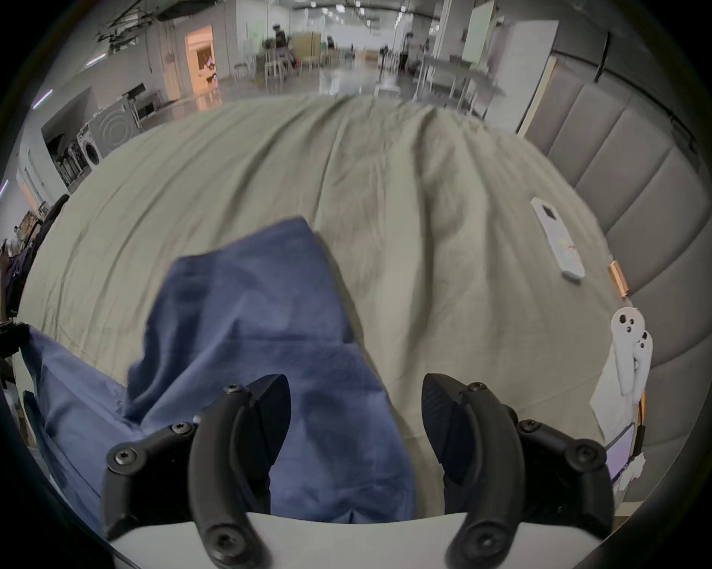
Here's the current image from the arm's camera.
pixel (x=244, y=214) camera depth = 0.191m
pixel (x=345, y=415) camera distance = 0.116m
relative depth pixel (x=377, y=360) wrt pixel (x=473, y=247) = -0.053m
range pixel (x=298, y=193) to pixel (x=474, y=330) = 0.212m
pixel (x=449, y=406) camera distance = 0.079m
